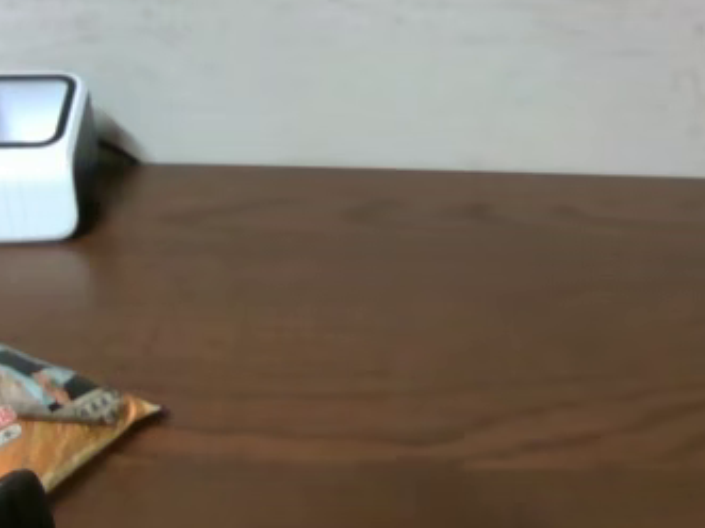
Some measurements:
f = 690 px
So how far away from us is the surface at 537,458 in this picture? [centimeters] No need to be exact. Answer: Depth: 31 cm.
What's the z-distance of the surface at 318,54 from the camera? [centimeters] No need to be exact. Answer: Roughly 55 cm.
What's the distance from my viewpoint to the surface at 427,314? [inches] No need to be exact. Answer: Roughly 16 in.
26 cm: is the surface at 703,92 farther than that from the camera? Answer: Yes.
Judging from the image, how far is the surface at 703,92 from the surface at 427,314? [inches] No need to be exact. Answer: Estimated: 13 in.
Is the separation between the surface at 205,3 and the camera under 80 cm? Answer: Yes.
